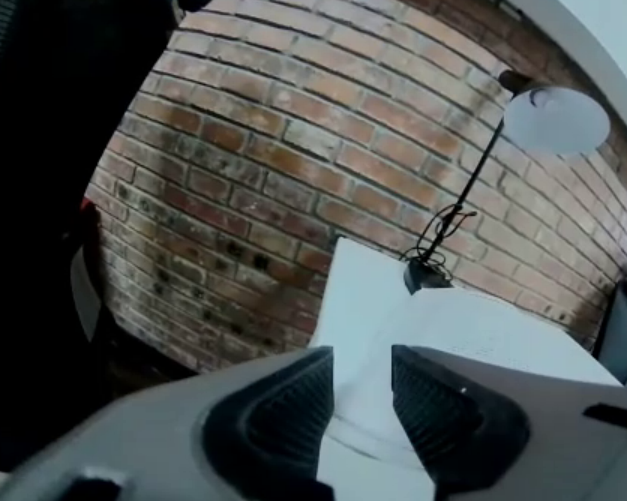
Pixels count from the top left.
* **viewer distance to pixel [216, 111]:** 46 cm
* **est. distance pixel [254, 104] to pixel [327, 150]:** 19 cm
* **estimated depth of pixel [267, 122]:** 46 cm
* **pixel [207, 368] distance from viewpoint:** 74 cm
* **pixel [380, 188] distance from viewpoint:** 46 cm
